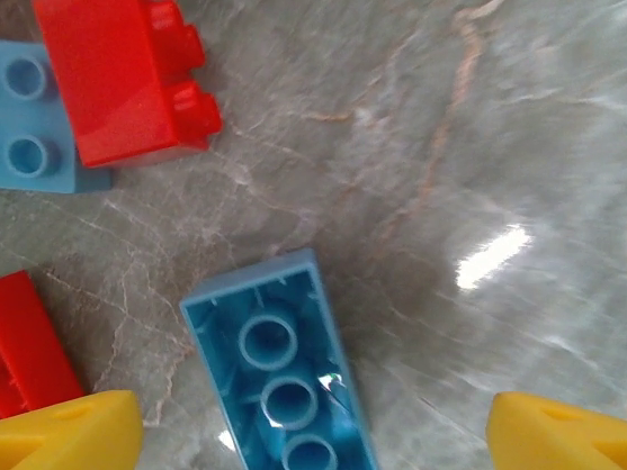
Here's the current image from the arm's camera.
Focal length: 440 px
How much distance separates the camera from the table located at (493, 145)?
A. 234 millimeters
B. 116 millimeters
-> B. 116 millimeters
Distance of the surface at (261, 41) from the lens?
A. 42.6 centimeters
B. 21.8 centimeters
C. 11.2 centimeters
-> C. 11.2 centimeters
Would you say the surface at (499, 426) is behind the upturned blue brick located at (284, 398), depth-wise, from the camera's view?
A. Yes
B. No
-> B. No
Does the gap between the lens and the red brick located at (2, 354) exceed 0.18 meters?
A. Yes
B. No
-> B. No
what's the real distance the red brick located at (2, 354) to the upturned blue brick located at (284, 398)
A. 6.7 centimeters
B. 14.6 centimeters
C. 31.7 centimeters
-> A. 6.7 centimeters
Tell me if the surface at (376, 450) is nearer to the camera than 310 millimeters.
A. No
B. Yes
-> B. Yes
